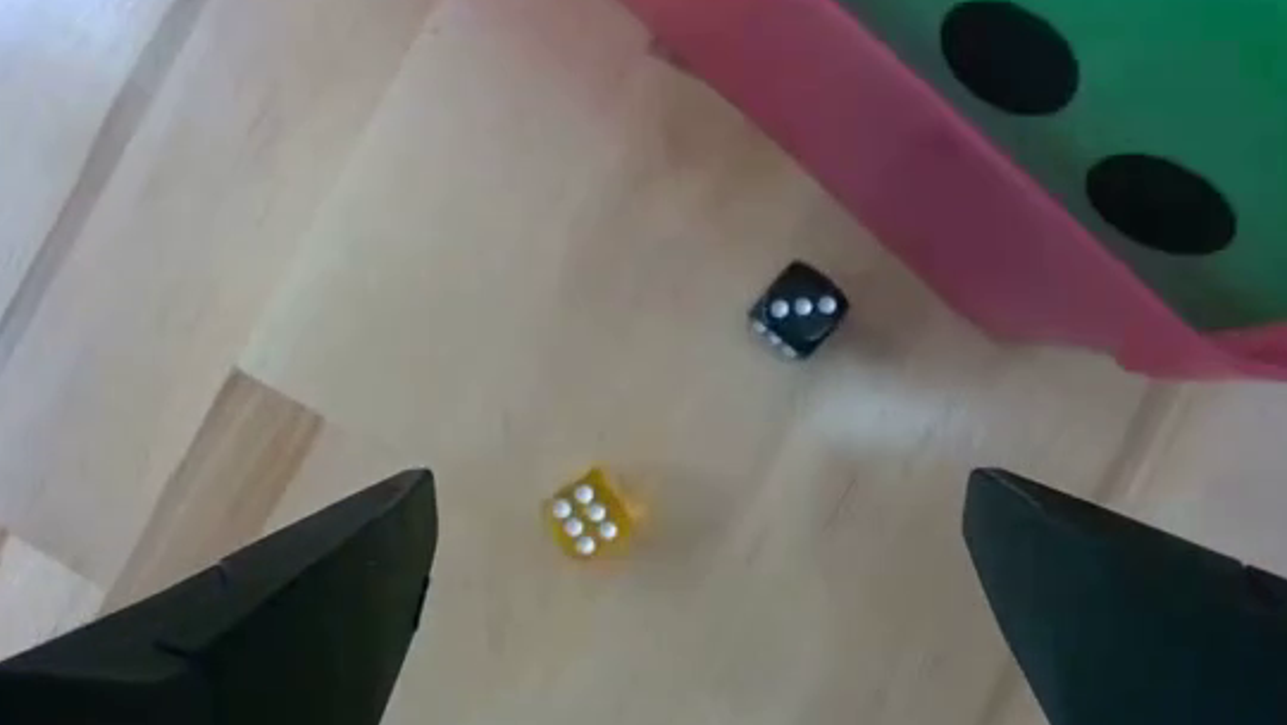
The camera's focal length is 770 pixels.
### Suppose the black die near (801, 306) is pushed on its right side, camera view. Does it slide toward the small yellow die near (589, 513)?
yes

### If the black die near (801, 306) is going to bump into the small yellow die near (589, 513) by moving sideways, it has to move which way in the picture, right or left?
left

